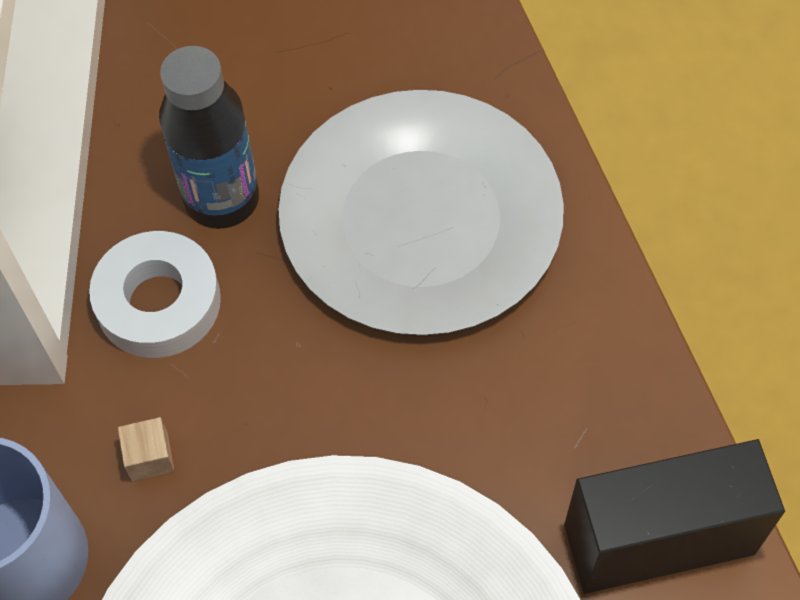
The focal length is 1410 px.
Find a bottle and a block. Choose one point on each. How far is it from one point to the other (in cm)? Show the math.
Bottle: pixel (207, 139), depth ≈ 72.1 cm
Block: pixel (146, 449), depth ≈ 71.2 cm
Difference across the image ≈ 16.0 cm
Depth difference = 72.1 - 71.2 = 0.9 cm
Total distance = sqrt(difference across the image^2 + depth difference^2) = sqrt(16.0^2 + 0.9^2) = 16.0 cm
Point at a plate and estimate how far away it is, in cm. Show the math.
Position in the image: (421, 212)
Opposite edges: (279, 205), (562, 218)
Apparent size = sqrt((562 - 279)^2 + (218 - 205)^2) = 283 px
Physical size ≈ 15.7 cm
Distance = focal length * physical size / apparent size = 1410 * 15.7 / 283 = 78.2 cm
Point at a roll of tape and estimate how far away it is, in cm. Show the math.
Position in the image: (142, 266)
Opposite edges: (95, 314), (215, 274)
Apparent size = sqrt((215 - 95)^2 + (314 - 274)^2) = 126 px
Physical size ≈ 6.7 cm
Distance = focal length * physical size / apparent size = 1410 * 6.7 / 126 = 75.0 cm
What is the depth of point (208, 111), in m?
0.710
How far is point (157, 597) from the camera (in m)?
0.687
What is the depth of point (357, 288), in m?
0.765
